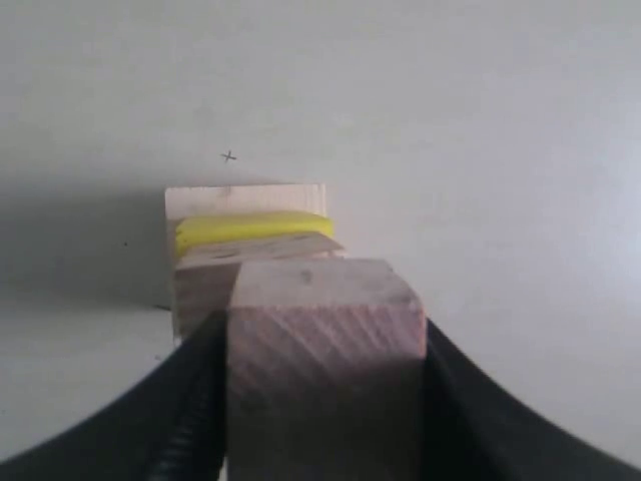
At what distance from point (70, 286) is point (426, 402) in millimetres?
275

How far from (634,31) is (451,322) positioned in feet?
0.850

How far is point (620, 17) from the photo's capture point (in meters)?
0.372

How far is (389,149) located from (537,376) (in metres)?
0.205

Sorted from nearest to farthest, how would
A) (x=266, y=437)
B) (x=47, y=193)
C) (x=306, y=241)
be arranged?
1. (x=266, y=437)
2. (x=306, y=241)
3. (x=47, y=193)

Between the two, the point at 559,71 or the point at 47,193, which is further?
the point at 559,71

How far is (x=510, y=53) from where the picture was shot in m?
0.356

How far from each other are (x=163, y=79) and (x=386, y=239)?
181mm

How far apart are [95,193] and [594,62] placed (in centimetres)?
36.3

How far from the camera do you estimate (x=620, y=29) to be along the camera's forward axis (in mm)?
372

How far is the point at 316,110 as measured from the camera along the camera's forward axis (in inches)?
13.07

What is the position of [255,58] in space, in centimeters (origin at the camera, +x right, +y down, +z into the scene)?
(-4.1, -10.4, 32.2)

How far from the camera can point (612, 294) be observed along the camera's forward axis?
0.383 meters

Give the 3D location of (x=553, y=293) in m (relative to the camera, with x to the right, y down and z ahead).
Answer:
(0.176, 0.056, 0.374)

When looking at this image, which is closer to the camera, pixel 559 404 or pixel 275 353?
pixel 275 353

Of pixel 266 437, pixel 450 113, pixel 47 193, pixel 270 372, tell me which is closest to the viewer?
pixel 266 437

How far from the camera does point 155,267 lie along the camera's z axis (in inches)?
12.51

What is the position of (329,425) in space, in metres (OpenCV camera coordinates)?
(0.002, 0.039, 0.094)

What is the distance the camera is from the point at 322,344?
95 millimetres

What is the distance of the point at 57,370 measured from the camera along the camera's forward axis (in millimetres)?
310

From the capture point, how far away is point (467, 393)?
0.267 ft

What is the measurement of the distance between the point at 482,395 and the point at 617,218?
1.188ft

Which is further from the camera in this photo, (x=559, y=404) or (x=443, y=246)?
(x=559, y=404)
